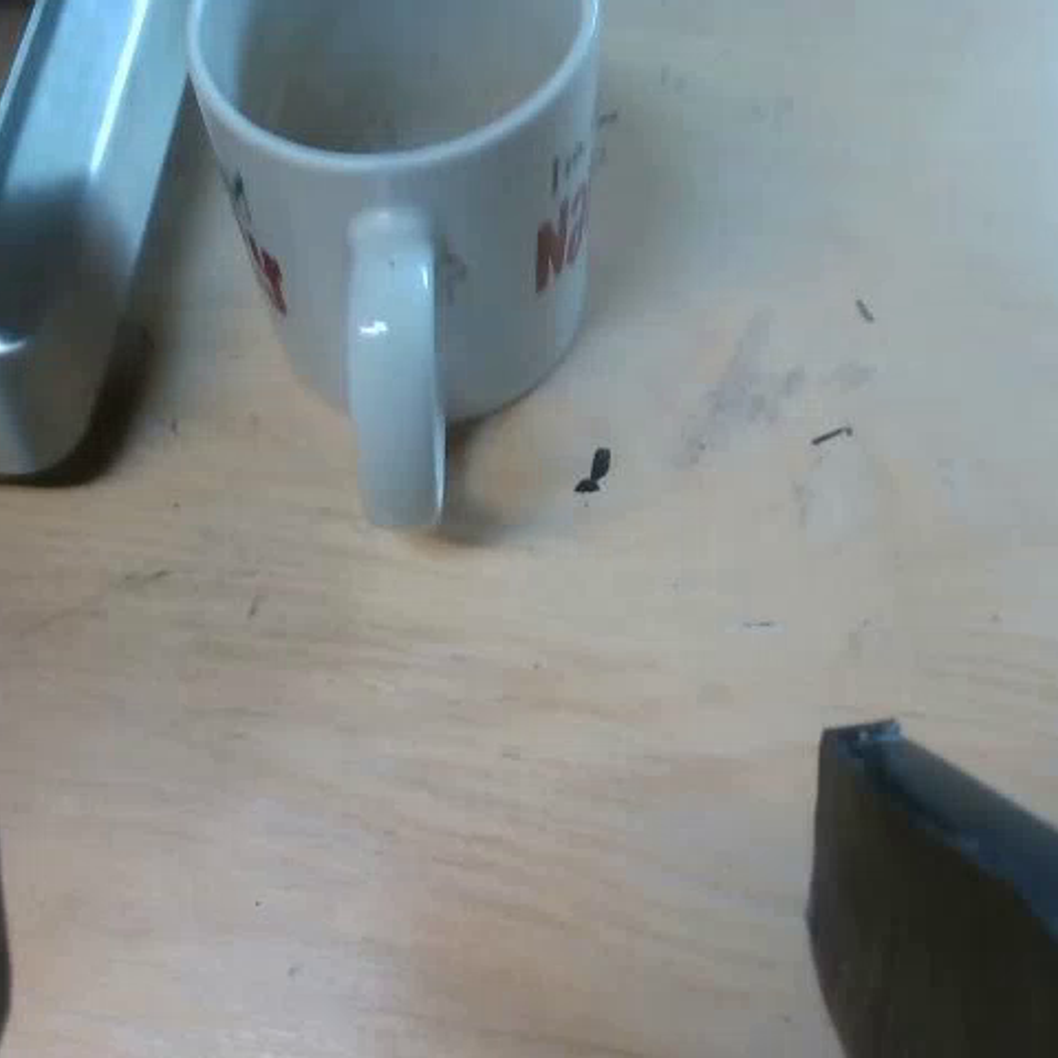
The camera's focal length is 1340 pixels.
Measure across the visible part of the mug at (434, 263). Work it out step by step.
Physical span ≈ 7.6 cm
Edges: (252, 263), (587, 263)
Span in pixels = 587 − 252 = 335 px
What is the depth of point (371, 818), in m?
0.29
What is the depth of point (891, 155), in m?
0.35
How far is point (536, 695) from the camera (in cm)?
29.6
